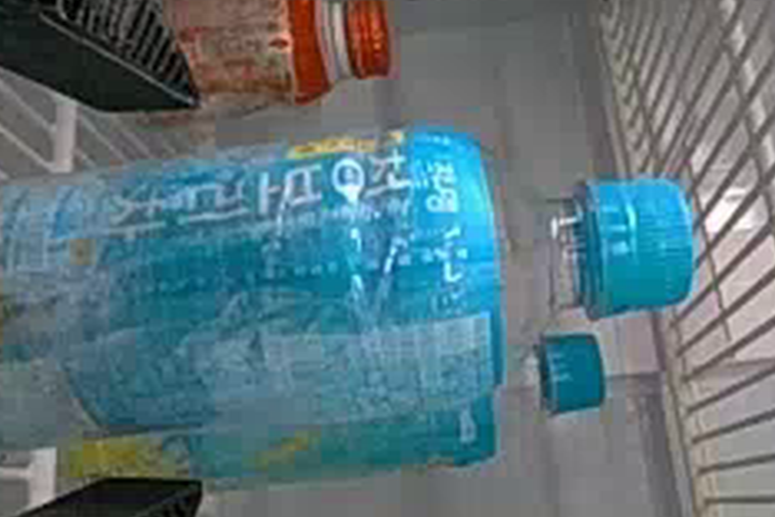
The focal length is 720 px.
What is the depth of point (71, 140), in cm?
29.3
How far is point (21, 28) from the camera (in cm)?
12.2
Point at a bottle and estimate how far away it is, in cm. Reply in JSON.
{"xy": [266, 286], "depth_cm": 13.8}
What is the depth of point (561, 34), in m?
0.506
